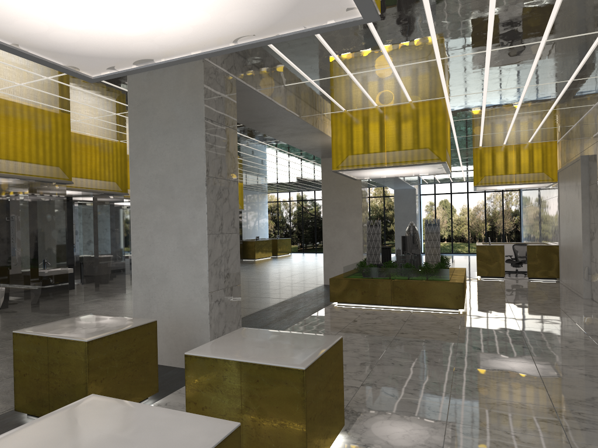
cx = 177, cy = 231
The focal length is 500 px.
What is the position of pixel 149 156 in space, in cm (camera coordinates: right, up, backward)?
(-52, 138, -912)

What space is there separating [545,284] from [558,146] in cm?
621

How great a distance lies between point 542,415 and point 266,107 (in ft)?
26.9

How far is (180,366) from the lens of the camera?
8847 millimetres

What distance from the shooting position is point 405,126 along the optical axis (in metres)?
14.1

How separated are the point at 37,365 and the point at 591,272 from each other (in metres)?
17.6

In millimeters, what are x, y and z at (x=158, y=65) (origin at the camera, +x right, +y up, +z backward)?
(-191, 1691, -5074)

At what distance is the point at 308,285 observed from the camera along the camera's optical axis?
68.7 feet

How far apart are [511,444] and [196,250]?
5018mm

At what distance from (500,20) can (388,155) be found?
6108 mm

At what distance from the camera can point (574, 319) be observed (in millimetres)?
12541

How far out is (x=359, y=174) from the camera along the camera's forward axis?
53.7 feet

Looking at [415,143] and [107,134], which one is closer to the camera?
[415,143]

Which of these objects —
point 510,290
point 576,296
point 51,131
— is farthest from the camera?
point 510,290

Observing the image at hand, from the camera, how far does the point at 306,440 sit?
4.59 m

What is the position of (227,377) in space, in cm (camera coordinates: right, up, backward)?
(49, -146, -499)

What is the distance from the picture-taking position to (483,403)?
6.77m

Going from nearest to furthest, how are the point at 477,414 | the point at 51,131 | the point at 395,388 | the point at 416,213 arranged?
the point at 477,414 → the point at 395,388 → the point at 51,131 → the point at 416,213

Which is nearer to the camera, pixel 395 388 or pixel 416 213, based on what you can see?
pixel 395 388

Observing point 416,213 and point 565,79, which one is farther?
point 416,213

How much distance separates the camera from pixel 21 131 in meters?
13.0

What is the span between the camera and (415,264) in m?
16.0

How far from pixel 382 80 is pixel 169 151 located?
244 inches
